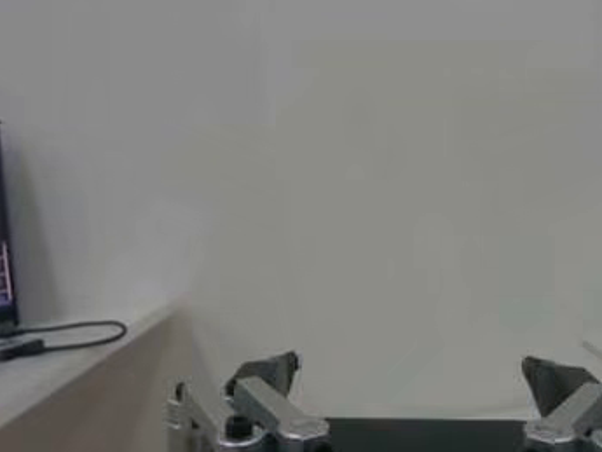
(1) What's the distance from my viewpoint to the spot at pixel x=58, y=250?
[A] 152.6 cm
[B] 590.1 cm
[C] 300.1 cm
[D] 77.6 cm
Solution: [D]
(2) i need the depth for the spot at pixel x=468, y=226
[A] 37.6 cm
[B] 67.3 cm
Solution: [B]
(3) Find the distance between the spot at pixel x=47, y=213 and the camera.
[A] 77.5 cm
[B] 371.2 cm
[C] 169.6 cm
[D] 35.4 cm
Solution: [A]
(4) is the spot at pixel x=82, y=451 behind the spot at pixel x=585, y=16 depth-wise
[A] No
[B] Yes
Solution: [B]
(5) Give the depth of the spot at pixel x=192, y=152 relative to the camera.
[A] 122.5 cm
[B] 43.7 cm
[C] 205.1 cm
[D] 73.2 cm
Solution: [D]
(6) what is distance of the spot at pixel x=84, y=135 to the camera
[A] 122.2 cm
[B] 197.1 cm
[C] 75.7 cm
Solution: [C]
